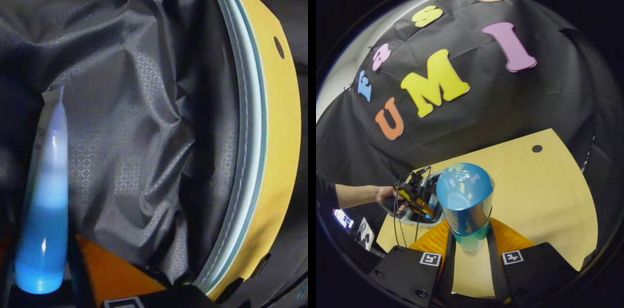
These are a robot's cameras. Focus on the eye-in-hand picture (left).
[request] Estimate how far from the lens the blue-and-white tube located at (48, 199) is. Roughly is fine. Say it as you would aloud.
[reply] four inches
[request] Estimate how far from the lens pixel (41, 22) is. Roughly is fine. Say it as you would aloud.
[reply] four inches
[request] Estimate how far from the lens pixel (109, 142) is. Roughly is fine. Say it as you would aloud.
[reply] six inches
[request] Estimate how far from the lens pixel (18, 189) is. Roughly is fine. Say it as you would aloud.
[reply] four inches
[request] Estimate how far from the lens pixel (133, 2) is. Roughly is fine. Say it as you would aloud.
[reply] six inches
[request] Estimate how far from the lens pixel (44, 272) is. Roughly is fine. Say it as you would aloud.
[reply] four inches
